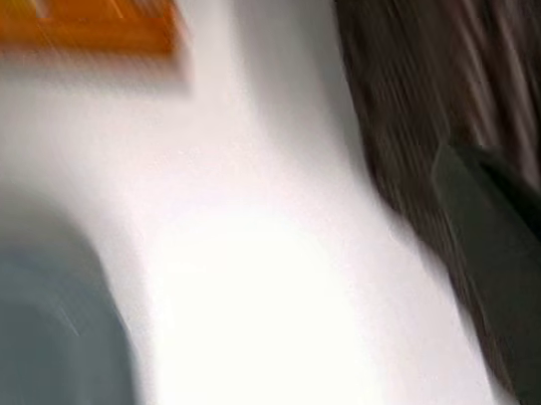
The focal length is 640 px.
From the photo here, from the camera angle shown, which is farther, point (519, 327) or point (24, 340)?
point (24, 340)

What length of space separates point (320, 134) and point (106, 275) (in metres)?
0.10

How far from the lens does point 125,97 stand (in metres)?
0.22

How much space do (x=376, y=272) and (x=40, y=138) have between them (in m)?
0.14

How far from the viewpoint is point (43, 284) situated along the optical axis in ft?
0.73

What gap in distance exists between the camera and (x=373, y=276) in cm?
25.9

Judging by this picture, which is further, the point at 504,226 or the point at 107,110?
the point at 107,110

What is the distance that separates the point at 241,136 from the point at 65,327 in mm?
95

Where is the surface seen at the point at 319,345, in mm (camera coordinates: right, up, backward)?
(18, -56, -256)

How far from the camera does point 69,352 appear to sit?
22.7 cm

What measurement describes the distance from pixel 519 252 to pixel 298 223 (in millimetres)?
147

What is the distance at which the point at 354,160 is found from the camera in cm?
25.1

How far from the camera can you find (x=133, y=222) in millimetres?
230

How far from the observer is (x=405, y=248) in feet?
0.86

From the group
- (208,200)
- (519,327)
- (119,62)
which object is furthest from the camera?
(208,200)

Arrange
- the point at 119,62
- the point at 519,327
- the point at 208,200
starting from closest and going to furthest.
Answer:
the point at 519,327
the point at 119,62
the point at 208,200

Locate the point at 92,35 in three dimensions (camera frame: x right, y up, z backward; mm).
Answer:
(-51, 48, -176)

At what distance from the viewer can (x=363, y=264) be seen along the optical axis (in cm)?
25.8

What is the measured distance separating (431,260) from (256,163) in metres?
0.08

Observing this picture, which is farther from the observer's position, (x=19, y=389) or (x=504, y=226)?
(x=19, y=389)

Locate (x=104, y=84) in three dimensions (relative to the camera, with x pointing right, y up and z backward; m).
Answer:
(-0.059, 0.042, -0.221)

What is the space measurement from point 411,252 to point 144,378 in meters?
0.11

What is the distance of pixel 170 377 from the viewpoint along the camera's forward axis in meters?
0.24
